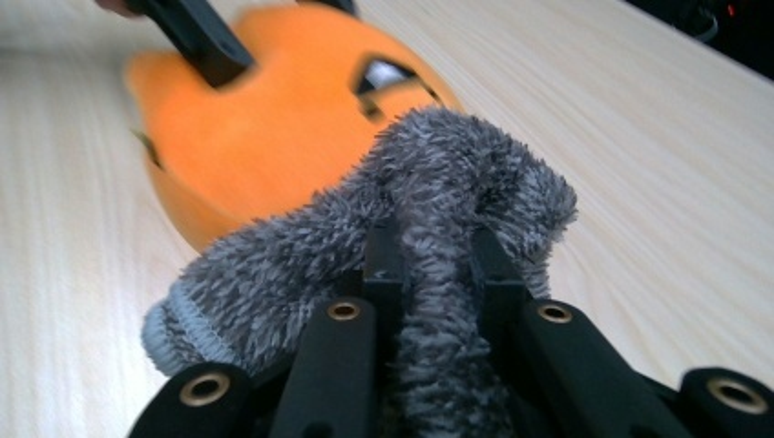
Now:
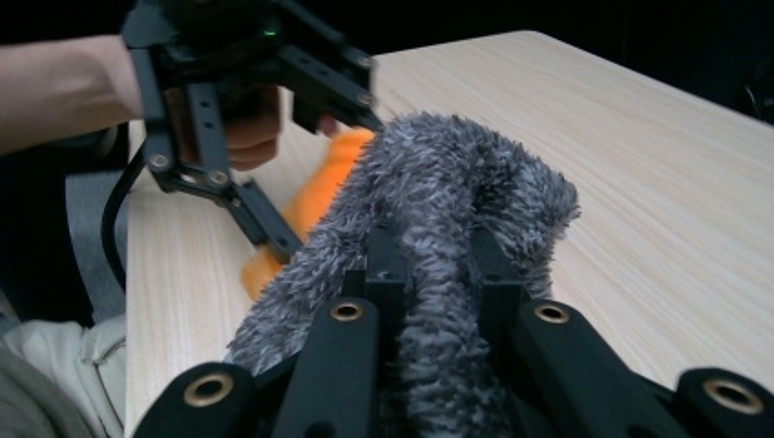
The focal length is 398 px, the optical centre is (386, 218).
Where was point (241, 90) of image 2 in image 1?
out of view
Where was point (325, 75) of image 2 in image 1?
out of view
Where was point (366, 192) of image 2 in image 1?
moved
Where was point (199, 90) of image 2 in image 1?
out of view
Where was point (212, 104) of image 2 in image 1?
out of view
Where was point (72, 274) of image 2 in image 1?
out of view
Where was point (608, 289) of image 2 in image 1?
hidden
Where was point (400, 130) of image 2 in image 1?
moved
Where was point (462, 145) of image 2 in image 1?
moved
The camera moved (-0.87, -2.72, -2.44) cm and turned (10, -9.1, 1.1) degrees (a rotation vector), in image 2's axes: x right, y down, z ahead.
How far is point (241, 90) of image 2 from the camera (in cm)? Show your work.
Match in image 1: out of view, so can't triangulate
Estimated depth ≈ 18.9 cm
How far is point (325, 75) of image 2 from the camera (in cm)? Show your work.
Match in image 1: out of view, so can't triangulate
Estimated depth ≈ 18.3 cm
